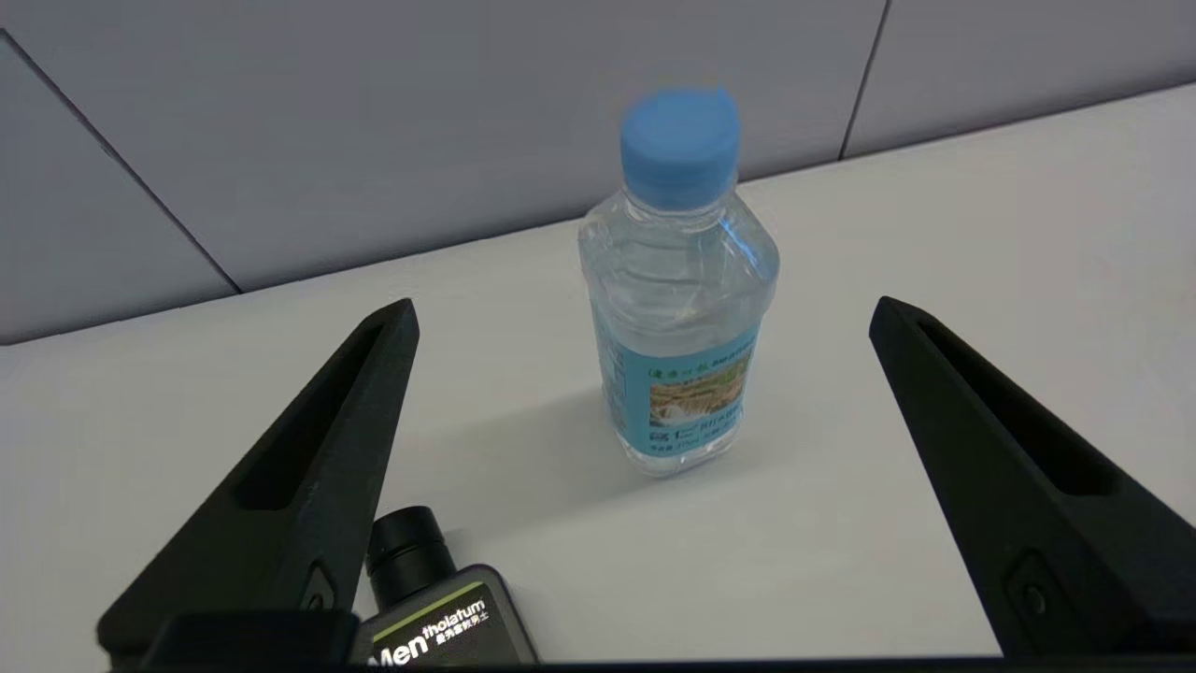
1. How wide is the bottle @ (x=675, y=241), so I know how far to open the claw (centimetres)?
About 6.0 cm, judging by the image.
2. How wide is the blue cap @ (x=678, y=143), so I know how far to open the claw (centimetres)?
About 3.0 cm, judging by the image.
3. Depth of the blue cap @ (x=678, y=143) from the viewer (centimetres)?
Estimated at 15.4 cm.
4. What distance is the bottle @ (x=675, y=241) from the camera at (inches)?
I'd estimate 6.8 in.
